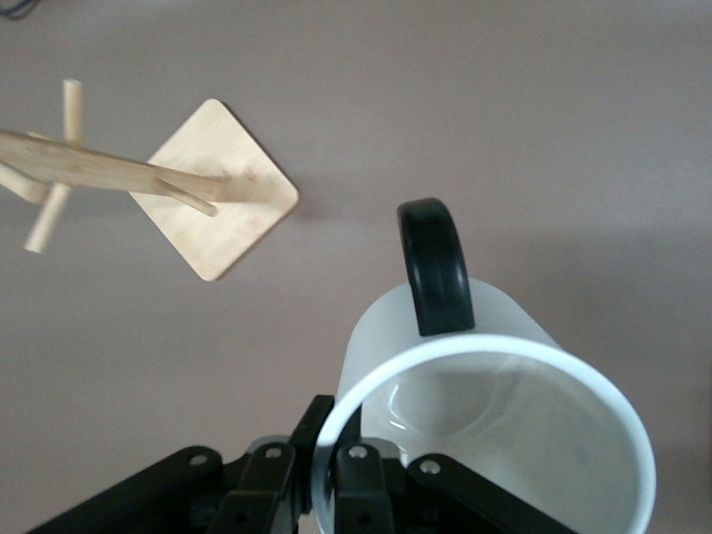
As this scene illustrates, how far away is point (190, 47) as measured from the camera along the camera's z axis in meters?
0.512

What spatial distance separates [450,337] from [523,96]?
1.451ft

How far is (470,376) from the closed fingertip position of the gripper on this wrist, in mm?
66

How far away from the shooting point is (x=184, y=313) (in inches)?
21.46

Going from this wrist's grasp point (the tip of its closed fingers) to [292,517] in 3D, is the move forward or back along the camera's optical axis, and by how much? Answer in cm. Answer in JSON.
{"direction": "back", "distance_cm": 5.9}

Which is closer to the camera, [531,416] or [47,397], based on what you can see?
[531,416]

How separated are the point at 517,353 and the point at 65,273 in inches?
24.62

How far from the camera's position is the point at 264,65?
0.502 metres

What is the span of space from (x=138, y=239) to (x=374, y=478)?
1.745 feet

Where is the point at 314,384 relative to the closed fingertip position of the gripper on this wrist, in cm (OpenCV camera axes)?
(-4.5, 7.6, 36.6)

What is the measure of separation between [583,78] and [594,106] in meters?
0.032

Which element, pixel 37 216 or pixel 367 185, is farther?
pixel 37 216

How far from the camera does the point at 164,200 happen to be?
1.718 feet

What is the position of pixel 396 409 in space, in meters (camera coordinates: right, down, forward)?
(0.017, 0.064, 0.199)

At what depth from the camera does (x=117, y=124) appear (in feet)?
1.752

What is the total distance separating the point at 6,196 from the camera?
22.32 inches

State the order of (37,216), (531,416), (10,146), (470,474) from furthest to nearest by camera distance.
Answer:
(37,216), (10,146), (531,416), (470,474)

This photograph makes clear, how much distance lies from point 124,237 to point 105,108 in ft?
0.532

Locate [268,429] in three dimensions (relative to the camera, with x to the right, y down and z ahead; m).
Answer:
(-0.115, 0.200, 0.544)

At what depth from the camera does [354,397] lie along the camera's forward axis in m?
0.114

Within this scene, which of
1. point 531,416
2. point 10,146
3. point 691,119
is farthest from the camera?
point 691,119

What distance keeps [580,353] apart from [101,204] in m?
0.609

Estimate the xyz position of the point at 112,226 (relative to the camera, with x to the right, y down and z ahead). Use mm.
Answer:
(-316, -58, 548)

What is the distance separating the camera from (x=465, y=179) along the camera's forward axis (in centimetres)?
48.3

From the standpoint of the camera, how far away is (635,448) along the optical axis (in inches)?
4.51

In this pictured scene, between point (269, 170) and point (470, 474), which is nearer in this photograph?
point (470, 474)

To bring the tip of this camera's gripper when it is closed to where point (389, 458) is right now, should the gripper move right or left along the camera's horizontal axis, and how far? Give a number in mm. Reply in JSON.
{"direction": "right", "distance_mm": 19}
